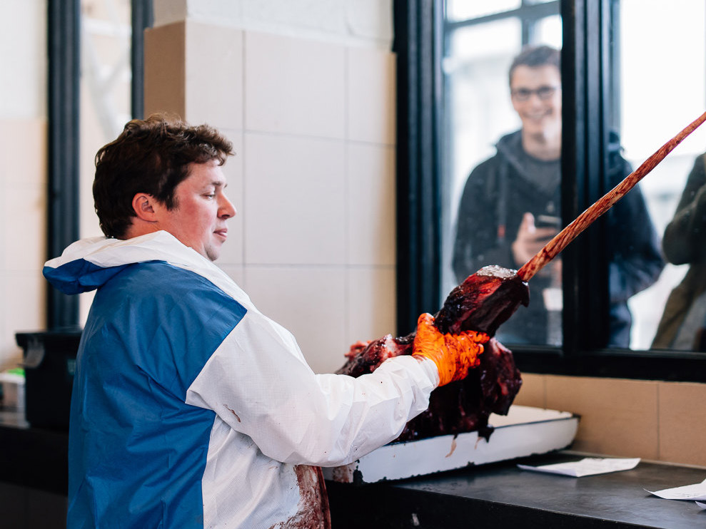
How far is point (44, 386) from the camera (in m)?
2.672
